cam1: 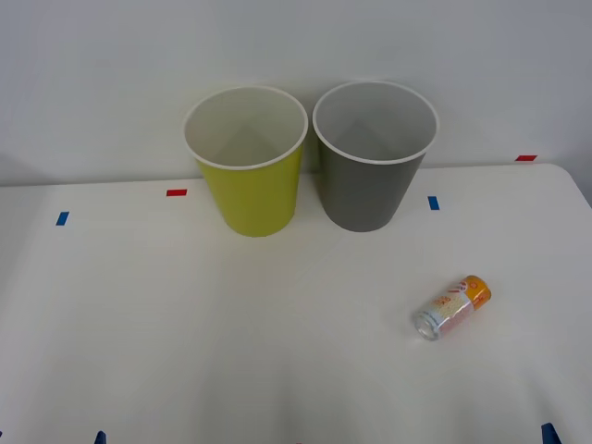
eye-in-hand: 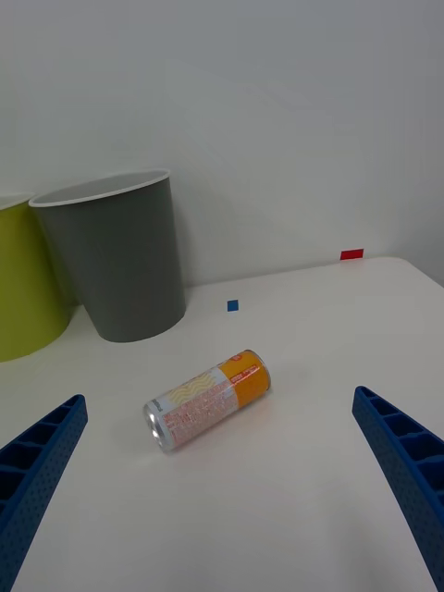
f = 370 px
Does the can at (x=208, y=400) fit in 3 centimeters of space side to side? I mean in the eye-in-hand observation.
no
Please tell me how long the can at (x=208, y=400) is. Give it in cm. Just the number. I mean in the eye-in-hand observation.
13.5
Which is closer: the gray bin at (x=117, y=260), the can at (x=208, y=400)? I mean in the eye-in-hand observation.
can
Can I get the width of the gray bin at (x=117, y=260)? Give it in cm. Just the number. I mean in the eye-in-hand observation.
17.3
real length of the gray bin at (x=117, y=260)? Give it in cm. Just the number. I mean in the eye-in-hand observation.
28.6
